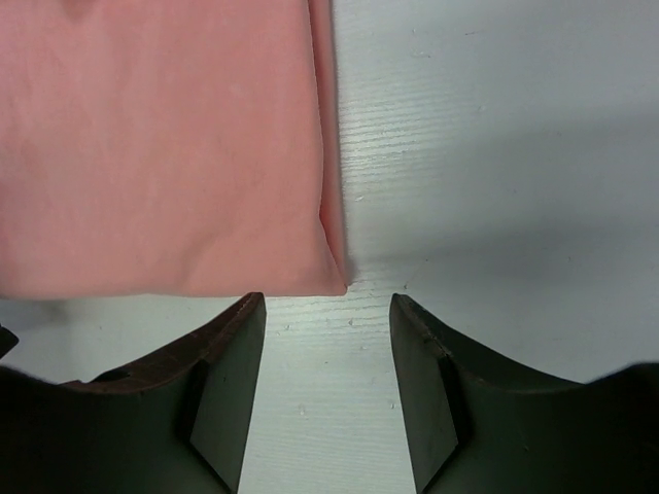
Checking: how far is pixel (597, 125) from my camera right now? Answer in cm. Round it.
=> ~17 centimetres
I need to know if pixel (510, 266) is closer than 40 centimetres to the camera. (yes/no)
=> Yes
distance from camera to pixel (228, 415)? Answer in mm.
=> ~99 millimetres
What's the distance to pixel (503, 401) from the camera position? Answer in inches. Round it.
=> ~2 inches
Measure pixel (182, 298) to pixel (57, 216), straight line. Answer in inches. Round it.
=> ~4 inches
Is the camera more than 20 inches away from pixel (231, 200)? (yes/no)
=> No
